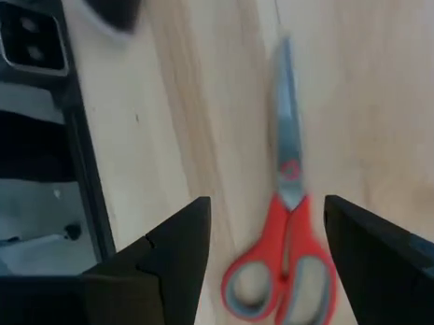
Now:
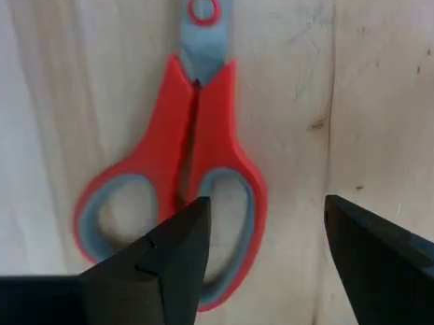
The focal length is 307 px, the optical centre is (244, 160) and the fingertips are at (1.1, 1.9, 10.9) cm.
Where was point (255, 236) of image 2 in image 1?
[332, 298]
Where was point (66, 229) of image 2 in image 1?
[215, 296]
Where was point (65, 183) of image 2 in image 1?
[216, 268]
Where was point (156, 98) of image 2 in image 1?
[266, 217]
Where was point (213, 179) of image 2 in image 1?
[302, 262]
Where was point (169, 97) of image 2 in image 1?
[273, 216]
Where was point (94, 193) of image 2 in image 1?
[232, 274]
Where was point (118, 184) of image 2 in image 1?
[245, 266]
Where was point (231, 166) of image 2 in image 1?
[312, 254]
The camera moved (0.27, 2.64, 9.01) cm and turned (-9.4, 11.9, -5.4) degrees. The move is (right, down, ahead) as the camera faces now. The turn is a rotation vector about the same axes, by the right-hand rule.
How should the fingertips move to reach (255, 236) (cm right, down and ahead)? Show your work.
In image 1: (332, 298)
Lens distortion: small
Without the rotation = (332, 298) rotated by (9.4, -11.9, 5.4) degrees = (253, 242)
Shift in y = 242 - 236 = 6 px, too small to triangulate
Depth by eye: about 12.1 cm
Right of the camera = (x - centre x) * depth / focal length = (255 - 244) * 12.1 / 307 = 0.4 cm
Down from the camera = (y - centre y) * depth / focal length = (236 - 160) * 12.1 / 307 = 3.0 cm
Offset = (right, down, depth) - fingertips = (0.4, 3.0, 12.1) - (1.1, 1.9, 10.9) = (-0.7, 1.1, 1.2) cm
Is that point where the fingertips would close? maybe
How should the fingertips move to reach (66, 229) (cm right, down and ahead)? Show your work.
In image 1: (215, 296)
Lens distortion: small
Without the rotation = (215, 296) rotated by (9.4, -11.9, 5.4) degrees = (142, 238)
Shift in x = 142 - 66 = 76 px
Pixels from centre = 142 - 244 = -102 px
Depth = (focal length * move right - pixels from centre * move ahead) / shift = (307 * 0.27 - (-102) * 9.01) / 76 = (82.89 - (-919.02)) / 76 = 1001.91 / 76 = 13.2 cm
Right of the camera: about -7.8 cm
Down from the camera: about 3.0 cm
Offset = (right, down, depth) - fingertips = (-7.8, 3.0, 13.2) - (1.1, 1.9, 10.9) = (-8.9, 1.1, 2.3) cm
Is that point where the fingertips would close? no
